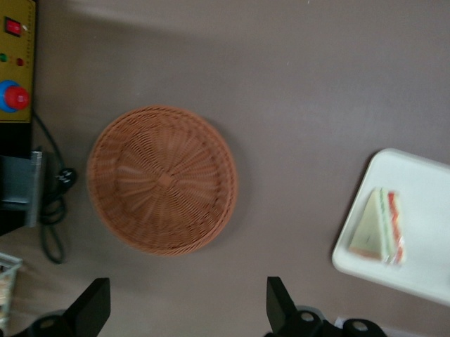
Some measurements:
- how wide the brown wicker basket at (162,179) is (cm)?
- 29.4 cm.
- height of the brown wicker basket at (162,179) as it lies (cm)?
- 4.9 cm.
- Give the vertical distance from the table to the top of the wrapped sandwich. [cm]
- 4.1 cm.
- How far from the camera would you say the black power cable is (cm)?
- 58.9 cm.
